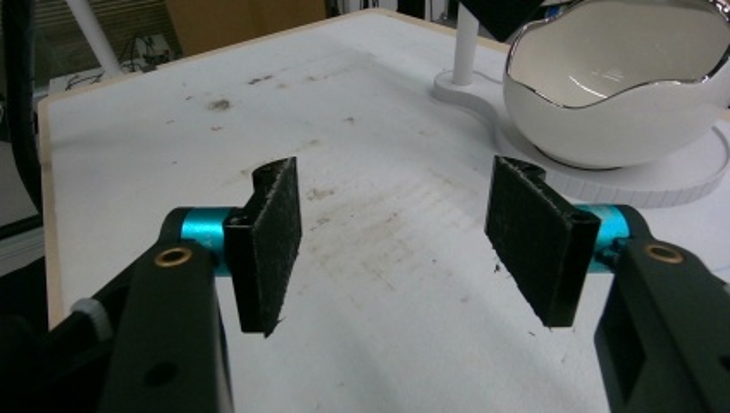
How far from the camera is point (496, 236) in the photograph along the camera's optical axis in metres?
0.111

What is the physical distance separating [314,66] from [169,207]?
0.926 feet

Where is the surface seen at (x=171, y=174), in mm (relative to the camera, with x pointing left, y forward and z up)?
(168, 324, 27)

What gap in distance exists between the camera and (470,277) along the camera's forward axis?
0.218 meters

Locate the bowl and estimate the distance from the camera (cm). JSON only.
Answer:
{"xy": [620, 95], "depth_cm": 20.2}

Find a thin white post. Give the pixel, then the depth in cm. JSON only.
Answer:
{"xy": [465, 43], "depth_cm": 36.1}

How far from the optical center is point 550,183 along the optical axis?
10.80 inches

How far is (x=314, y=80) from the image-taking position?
45.4cm

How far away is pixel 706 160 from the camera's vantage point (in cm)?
26.6

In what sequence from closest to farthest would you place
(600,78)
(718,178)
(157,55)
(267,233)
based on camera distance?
1. (267,233)
2. (718,178)
3. (600,78)
4. (157,55)

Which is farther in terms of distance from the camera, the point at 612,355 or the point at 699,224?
the point at 699,224

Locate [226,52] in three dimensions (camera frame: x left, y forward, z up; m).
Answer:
(0.205, 0.553, 0.228)

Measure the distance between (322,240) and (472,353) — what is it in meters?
0.117

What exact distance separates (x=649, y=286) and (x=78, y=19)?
8.139 ft

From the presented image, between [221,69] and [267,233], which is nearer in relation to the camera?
[267,233]

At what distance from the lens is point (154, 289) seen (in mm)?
62

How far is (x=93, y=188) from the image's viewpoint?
31.7 cm

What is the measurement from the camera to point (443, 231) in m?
0.248

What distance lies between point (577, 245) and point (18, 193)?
2.089 metres
